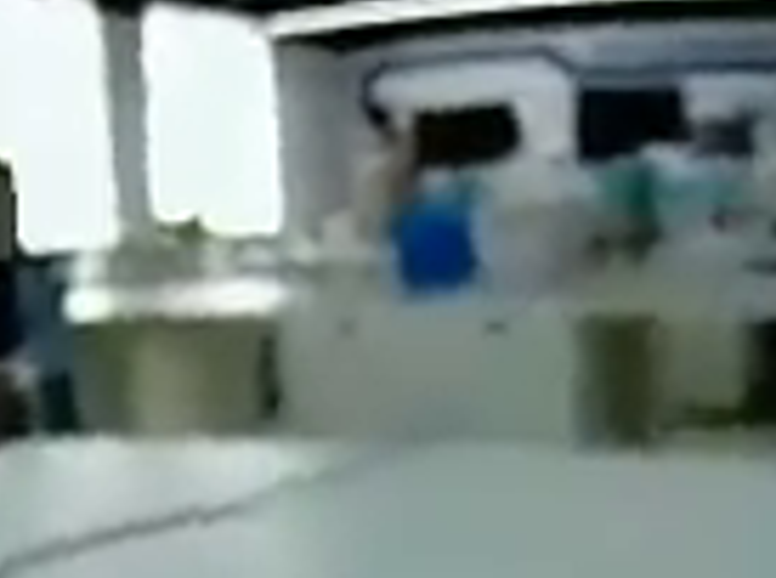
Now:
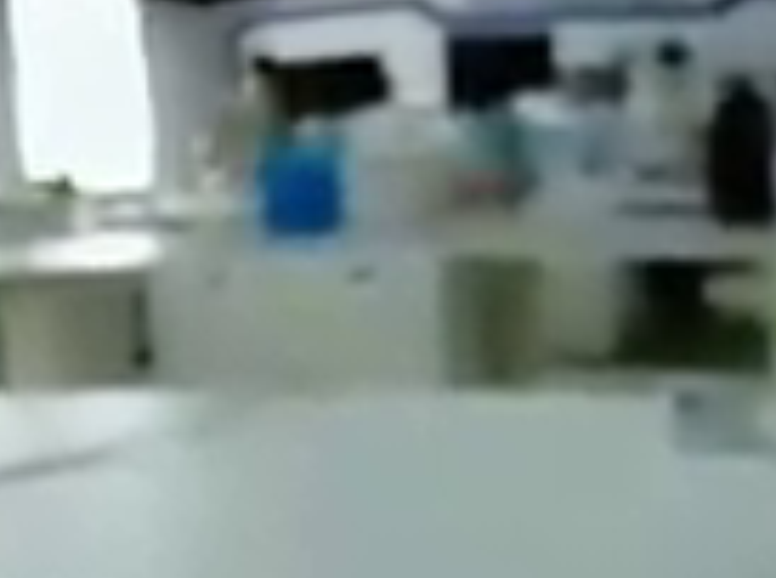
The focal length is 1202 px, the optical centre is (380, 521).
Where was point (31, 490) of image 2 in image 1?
[160, 542]
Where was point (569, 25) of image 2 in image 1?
[698, 77]
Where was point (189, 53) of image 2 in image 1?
[322, 99]
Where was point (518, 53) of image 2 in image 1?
[648, 106]
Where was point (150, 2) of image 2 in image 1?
[283, 47]
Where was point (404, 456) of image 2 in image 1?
[542, 518]
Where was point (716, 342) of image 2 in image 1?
out of view
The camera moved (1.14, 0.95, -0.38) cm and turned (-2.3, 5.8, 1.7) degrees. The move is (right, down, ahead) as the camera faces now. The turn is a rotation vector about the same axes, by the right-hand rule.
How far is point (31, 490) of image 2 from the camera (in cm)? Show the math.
Same point in image 1: (160, 542)
Lens distortion: too large to triangulate
Depth by eye ≈ 94.1 cm
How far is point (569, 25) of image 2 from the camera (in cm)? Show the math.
Same point in image 1: (698, 77)
Lens distortion: too large to triangulate
Depth by eye ≈ 428.2 cm
